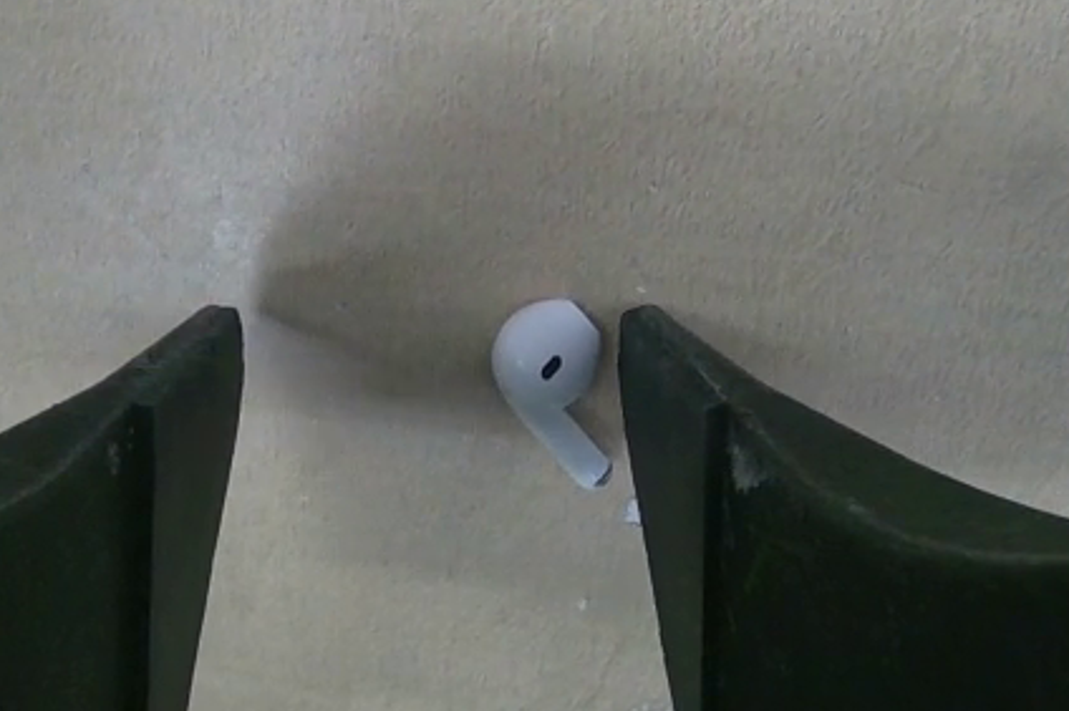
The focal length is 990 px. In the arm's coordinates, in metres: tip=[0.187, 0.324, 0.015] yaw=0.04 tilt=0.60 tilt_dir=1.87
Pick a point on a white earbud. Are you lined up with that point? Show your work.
White earbud: at (548, 366)
Going straight down, the gripper lands at: (434, 322)
Gap right in the picture: about 0.018 m
Gap up in the picture: about -0.006 m
Picture right, in the arm's axes = (cos(yaw), sin(yaw)) = (cos(0.04), sin(0.04)) = (0.999, 0.040)
Picture up, in the arm's axes = (-sin(yaw), cos(yaw)) = (-0.040, 0.999)
Move = gap right * picture right + gap up * picture up = 0.018 * (0.999, 0.040) + (-0.006) * (-0.040, 0.999) = (0.018, -0.005) m
Goal = tip + move = (0.187, 0.324) + (0.018, -0.005) = (0.205, 0.319) m
Distance to move = sqrt(0.018^2 + (-0.005)^2) = 0.019 m
Lined up (within 0.02 m)? 0.019 < 0.02, so yes
